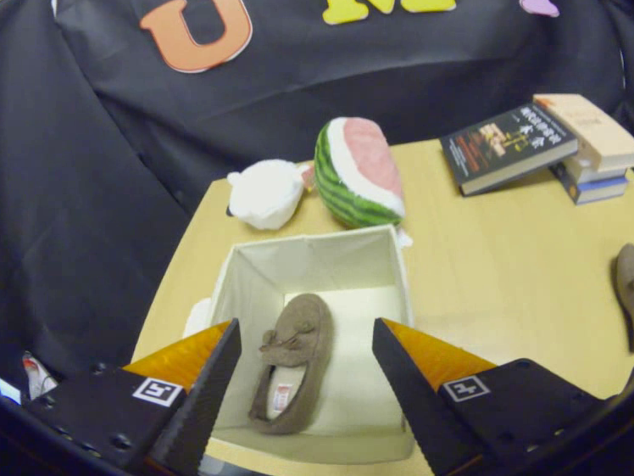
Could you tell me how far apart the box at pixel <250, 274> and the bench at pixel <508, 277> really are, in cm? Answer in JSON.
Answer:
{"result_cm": 36.3}
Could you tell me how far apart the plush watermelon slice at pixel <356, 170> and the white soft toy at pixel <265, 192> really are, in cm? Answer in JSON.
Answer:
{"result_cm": 17.4}
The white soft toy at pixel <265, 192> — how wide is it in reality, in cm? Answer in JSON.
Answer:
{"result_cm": 13.5}
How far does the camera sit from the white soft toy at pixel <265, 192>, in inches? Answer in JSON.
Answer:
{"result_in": 19.4}
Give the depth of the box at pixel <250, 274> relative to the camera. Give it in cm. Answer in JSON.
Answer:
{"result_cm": 30.9}
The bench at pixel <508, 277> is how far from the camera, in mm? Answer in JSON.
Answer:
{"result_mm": 312}
